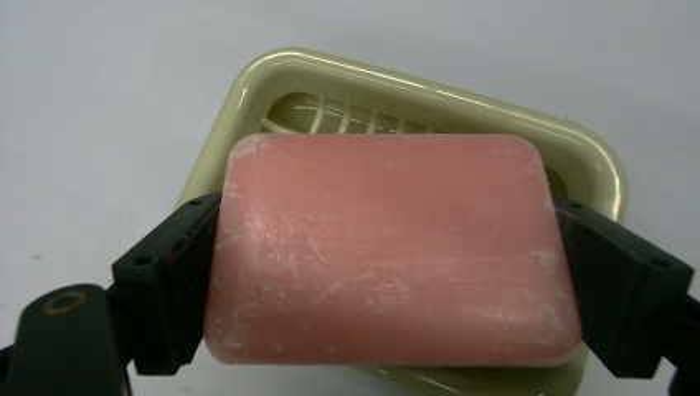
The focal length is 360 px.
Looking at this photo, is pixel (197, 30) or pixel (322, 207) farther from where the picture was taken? Pixel (197, 30)
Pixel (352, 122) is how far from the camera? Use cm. 12.8 centimeters
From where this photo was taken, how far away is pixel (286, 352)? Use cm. 6.7 centimeters
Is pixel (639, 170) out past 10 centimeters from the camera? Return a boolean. True
